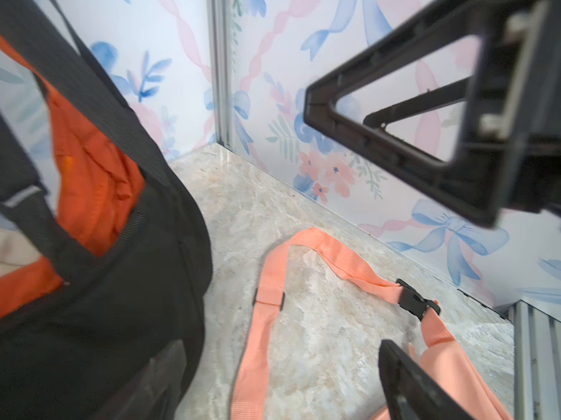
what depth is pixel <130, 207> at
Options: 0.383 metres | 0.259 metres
0.259 metres
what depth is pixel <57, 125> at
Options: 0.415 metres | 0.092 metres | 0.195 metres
0.195 metres
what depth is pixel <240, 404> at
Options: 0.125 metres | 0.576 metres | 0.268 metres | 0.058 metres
0.268 metres
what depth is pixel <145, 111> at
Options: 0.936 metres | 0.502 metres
0.502 metres
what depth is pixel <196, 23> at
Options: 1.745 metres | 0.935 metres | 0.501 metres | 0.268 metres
0.501 metres
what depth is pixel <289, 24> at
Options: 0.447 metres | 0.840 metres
0.447 metres
